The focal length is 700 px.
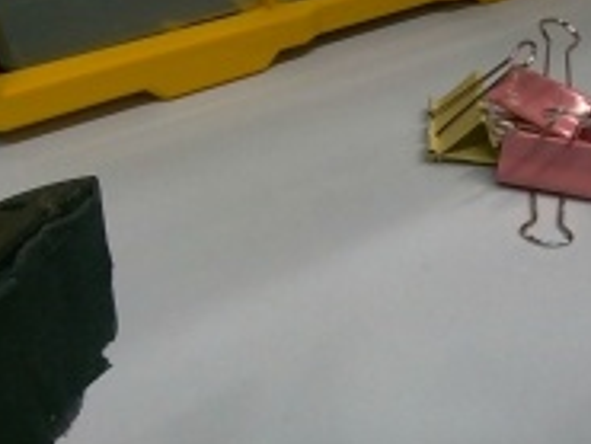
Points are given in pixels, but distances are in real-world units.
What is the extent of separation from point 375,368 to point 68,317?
0.414 feet

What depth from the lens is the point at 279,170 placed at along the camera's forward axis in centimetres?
27.1

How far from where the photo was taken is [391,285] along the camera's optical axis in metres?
0.22

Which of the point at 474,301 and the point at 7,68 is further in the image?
the point at 7,68

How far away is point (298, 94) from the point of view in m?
0.31

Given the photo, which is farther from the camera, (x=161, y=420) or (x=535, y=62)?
(x=535, y=62)

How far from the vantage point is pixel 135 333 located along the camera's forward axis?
0.21m

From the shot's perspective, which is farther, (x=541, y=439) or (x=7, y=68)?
(x=7, y=68)

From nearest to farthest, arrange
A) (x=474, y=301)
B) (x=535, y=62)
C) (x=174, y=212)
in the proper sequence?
(x=474, y=301)
(x=174, y=212)
(x=535, y=62)

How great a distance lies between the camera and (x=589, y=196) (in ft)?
0.80

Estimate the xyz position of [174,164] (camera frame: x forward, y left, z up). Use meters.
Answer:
(0.276, 0.046, 0.022)

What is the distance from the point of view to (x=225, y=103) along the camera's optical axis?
0.31m

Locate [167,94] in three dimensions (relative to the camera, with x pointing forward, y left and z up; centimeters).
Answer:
(31.0, 5.5, 5.6)

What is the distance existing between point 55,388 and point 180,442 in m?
0.11

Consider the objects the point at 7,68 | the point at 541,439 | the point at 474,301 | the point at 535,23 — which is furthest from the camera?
the point at 535,23

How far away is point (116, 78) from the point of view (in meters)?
0.29

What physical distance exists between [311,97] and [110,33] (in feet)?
0.29

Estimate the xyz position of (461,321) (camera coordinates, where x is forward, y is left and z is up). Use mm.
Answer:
(209, -51, -30)

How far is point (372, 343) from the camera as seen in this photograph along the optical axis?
0.672 feet

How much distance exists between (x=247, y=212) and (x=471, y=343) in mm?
93

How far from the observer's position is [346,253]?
0.765ft

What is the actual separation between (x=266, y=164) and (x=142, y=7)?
0.09 meters
